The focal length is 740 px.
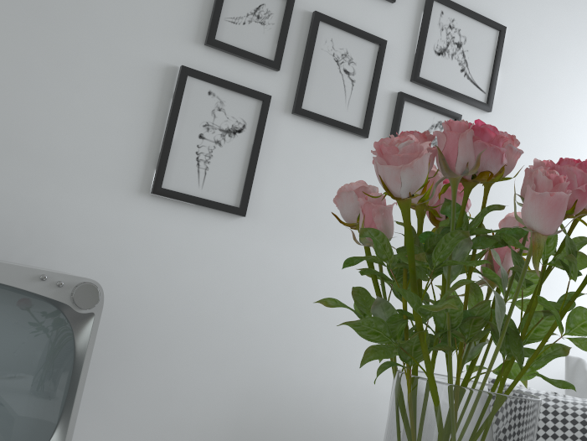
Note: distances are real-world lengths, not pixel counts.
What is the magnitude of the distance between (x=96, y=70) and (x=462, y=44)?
104 centimetres

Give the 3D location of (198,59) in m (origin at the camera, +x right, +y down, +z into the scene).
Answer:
(-0.22, -0.38, 1.77)

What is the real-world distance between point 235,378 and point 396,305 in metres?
0.49

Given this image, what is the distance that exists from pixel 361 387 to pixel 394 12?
1.02m

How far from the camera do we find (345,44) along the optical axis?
1.94 metres

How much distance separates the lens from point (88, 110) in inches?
65.2

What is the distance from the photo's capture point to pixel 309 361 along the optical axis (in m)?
1.89

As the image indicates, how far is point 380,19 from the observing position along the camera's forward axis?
1998 millimetres

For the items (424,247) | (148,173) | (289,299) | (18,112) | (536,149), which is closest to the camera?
(424,247)

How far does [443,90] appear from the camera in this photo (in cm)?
207

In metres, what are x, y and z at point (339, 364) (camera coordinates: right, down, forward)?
(0.12, 0.37, 1.93)

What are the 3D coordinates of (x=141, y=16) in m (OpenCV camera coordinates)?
(-0.34, -0.46, 1.71)

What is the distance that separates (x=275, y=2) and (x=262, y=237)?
0.59 metres

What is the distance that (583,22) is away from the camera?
7.69ft

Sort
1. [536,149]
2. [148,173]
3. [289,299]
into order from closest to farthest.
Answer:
[148,173] < [289,299] < [536,149]

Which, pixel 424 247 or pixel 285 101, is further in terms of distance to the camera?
pixel 285 101

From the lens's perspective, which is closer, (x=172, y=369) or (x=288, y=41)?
(x=172, y=369)

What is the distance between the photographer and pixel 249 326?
1817 mm

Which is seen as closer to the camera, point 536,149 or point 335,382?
point 335,382

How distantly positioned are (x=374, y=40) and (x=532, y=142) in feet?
2.08

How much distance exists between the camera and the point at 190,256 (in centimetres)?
175

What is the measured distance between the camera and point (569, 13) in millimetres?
2320

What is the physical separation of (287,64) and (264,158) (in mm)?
248
